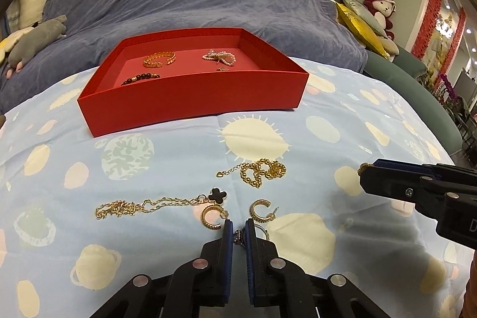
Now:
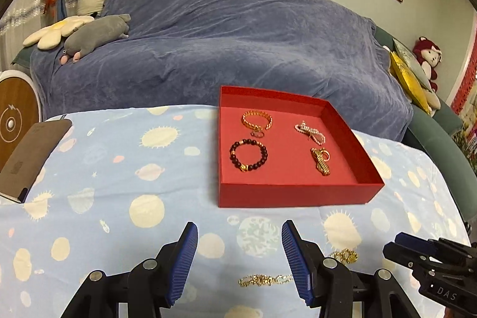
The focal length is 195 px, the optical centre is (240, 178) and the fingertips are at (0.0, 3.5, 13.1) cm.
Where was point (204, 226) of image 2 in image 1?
[72, 156]
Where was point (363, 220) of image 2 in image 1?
[292, 126]
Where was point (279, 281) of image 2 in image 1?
[146, 208]
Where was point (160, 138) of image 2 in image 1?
[64, 100]
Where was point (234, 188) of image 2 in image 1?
[99, 101]
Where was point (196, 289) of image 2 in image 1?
[55, 228]
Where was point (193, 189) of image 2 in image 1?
[76, 128]
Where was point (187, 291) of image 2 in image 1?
[48, 231]
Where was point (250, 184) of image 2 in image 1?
[116, 88]
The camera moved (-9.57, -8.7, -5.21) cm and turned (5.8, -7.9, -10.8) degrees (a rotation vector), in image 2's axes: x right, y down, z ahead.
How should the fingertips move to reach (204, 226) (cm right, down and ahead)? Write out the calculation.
In image 1: (72, 156)
Lens distortion: too large to triangulate
Estimated depth ≈ 21.4 cm
Right of the camera ≈ -4.1 cm
Down from the camera ≈ 5.4 cm
From the fingertips = (right, down, depth) - fingertips = (-4.1, 5.4, 21.4) - (0.0, 3.5, 13.1) = (-4.1, 1.9, 8.3) cm
Between the fingers? no
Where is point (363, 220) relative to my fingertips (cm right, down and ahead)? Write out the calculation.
In image 1: (292, 126)
Lens distortion: too large to triangulate
Estimated depth ≈ 25.2 cm
Right of the camera ≈ 19.0 cm
Down from the camera ≈ 6.4 cm
From the fingertips = (right, down, depth) - fingertips = (19.0, 6.4, 25.2) - (0.0, 3.5, 13.1) = (19.0, 2.9, 12.1) cm
Between the fingers? no
